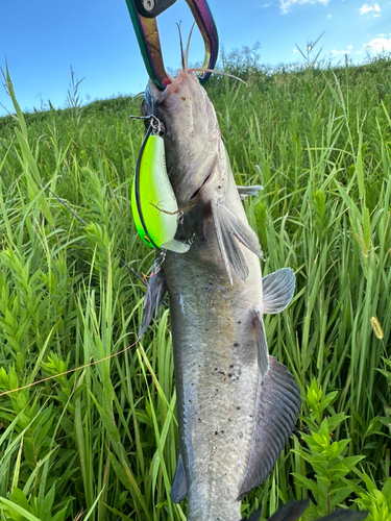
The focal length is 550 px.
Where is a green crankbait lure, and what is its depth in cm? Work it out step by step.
Pixel: (154, 195)
Edge pixels: (151, 118), (161, 248)
Size in pixels = √((161 - 151)² + (248 - 118)²) = 130 px
Physical size ≈ 7.0 cm
Distance = focal length · physical size / size in pixels = 550 · 7.0 / 130 = 29.6 cm
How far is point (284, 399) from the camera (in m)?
0.346
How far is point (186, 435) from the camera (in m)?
0.338
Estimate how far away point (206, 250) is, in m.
0.326
